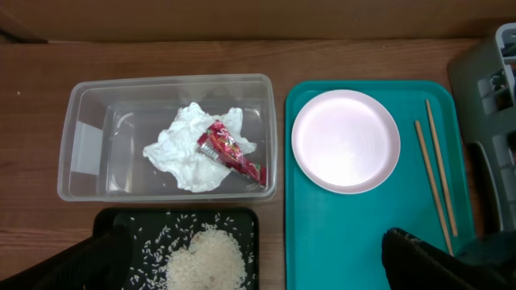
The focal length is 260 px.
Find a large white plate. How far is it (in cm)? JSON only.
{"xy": [347, 145], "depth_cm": 47.1}
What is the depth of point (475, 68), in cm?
44.0
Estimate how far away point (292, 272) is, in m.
0.425
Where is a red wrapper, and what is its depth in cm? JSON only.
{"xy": [219, 147], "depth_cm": 42.8}
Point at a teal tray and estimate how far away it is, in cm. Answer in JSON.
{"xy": [337, 225], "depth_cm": 44.3}
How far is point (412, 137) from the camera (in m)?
0.472
